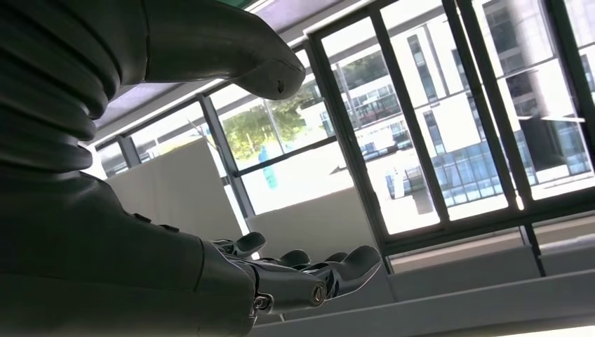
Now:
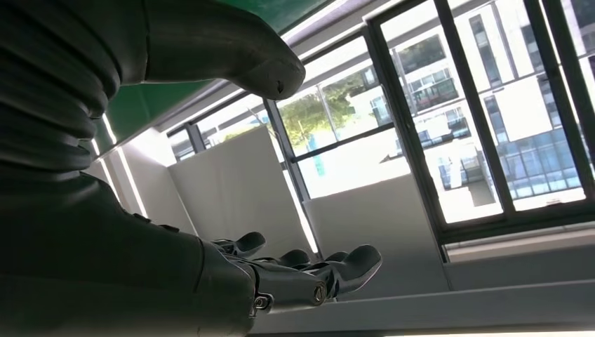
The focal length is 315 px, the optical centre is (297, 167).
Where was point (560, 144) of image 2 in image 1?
[487, 155]
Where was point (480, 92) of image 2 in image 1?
[416, 107]
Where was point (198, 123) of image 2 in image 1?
[132, 136]
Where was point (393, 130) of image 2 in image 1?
[337, 143]
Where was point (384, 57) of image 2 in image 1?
[325, 71]
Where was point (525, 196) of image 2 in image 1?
[461, 202]
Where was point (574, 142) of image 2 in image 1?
[496, 153]
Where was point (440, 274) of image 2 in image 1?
[385, 286]
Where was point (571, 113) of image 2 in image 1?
[493, 127]
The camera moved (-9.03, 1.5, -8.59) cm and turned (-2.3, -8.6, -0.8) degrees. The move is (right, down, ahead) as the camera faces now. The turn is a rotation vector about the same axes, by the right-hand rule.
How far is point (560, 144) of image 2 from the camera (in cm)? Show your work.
Same point in image 1: (487, 155)
Lens distortion: small
With the camera's turn undone = (487, 155) rotated by (2.3, 8.6, 0.8) degrees = (559, 144)
Disparity in x = 559 - 560 = -1 px, too small to triangulate
Estimated depth ≈ 231.2 cm
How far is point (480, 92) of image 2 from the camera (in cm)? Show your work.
Same point in image 1: (416, 107)
Lens distortion: small
With the camera's turn undone = (416, 107) rotated by (2.3, 8.6, 0.8) degrees = (476, 91)
Disparity in x = 476 - 480 = -4 px, too small to triangulate
Estimated depth ≈ 246.2 cm
